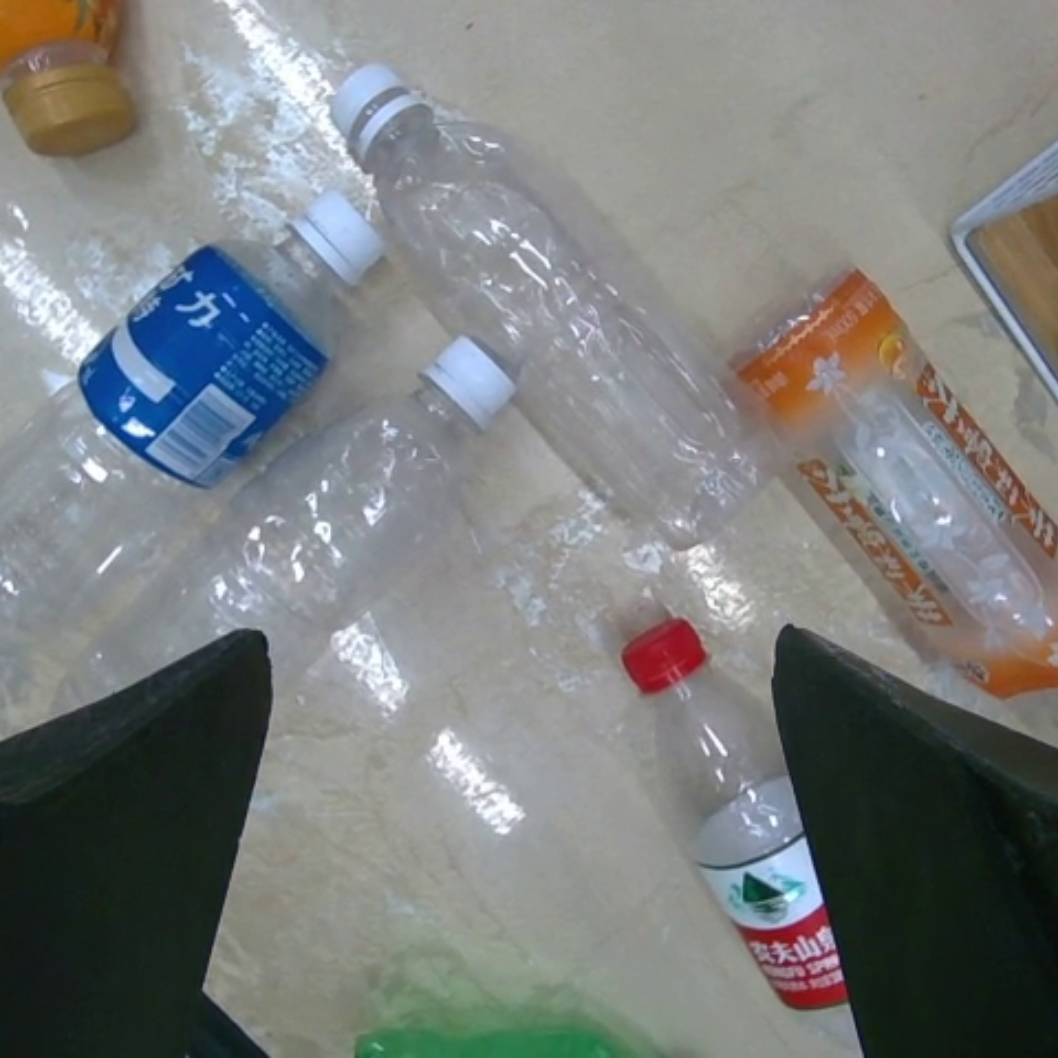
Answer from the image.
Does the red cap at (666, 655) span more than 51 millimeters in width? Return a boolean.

False

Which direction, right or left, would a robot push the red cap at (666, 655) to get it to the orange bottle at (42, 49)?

left

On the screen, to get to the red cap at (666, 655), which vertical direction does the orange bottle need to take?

down

